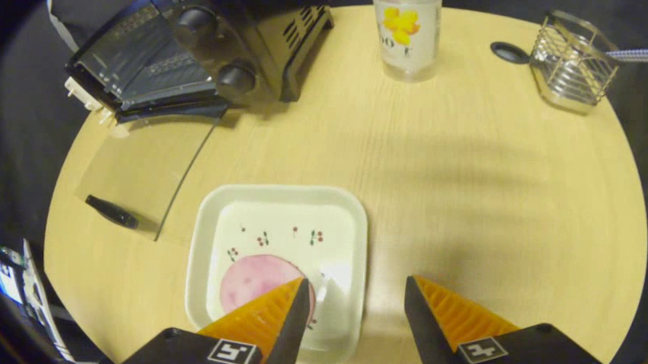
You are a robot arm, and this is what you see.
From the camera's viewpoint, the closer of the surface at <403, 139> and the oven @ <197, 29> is the oven @ <197, 29>.
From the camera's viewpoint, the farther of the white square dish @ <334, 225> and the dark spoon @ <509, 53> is the dark spoon.
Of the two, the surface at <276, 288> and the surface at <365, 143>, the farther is the surface at <365, 143>.
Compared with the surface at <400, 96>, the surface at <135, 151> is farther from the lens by 9.4 centimeters.
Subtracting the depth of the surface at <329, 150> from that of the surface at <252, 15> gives -6.9 centimeters.
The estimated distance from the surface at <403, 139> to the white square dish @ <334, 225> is 10.5 centimeters.
